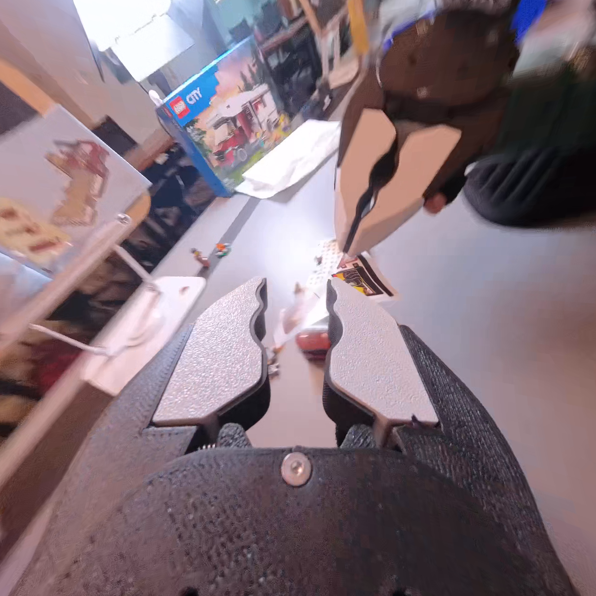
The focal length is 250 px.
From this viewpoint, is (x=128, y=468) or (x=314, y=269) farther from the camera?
(x=314, y=269)

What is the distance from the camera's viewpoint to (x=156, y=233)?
196.0cm

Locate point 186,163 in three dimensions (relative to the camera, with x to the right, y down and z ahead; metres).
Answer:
(-0.891, -1.078, 2.003)

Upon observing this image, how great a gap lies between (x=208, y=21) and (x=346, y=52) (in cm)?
91.1

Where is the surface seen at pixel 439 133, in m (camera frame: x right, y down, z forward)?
(0.085, -0.099, 0.151)

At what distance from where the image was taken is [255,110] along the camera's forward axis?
61.1 centimetres

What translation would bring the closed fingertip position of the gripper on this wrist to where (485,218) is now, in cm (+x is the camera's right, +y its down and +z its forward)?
(21.9, -8.4, 14.8)

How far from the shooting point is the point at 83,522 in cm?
4.6

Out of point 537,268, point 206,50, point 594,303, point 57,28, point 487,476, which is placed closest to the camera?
point 487,476

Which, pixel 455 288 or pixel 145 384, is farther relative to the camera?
pixel 455 288

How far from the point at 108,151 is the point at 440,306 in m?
0.477

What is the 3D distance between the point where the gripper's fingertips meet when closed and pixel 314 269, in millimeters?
224

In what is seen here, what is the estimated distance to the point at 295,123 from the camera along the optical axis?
2.599 ft

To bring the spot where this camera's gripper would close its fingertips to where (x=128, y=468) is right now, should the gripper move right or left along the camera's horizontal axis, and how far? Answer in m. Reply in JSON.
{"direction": "left", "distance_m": 0.035}

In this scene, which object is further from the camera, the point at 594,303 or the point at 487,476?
the point at 594,303

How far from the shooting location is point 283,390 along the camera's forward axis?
27.5 cm

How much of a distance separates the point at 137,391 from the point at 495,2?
0.242 m

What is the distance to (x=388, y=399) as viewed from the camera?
68 millimetres

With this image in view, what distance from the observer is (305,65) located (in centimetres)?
335.9

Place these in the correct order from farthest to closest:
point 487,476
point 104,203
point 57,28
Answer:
point 57,28
point 104,203
point 487,476

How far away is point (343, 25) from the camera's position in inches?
104.77

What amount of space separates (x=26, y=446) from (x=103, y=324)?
1848 millimetres

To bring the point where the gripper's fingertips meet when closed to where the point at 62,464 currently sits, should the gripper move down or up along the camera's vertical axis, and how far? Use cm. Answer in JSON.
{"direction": "down", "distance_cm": 23.3}

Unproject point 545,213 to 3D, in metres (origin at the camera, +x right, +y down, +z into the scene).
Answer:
(0.256, -0.088, 0.259)

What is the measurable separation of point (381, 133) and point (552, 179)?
245 mm

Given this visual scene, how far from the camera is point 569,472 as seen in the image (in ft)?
0.534

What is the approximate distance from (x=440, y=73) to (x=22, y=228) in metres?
0.433
